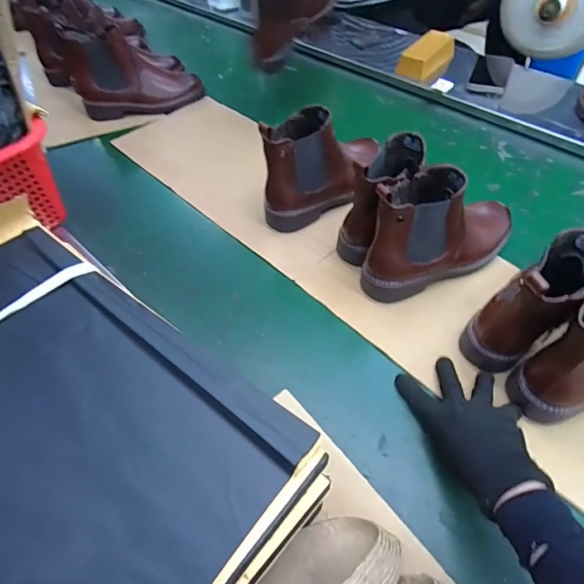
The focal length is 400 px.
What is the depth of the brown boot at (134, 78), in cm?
85.1
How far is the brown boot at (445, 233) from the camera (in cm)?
53.1
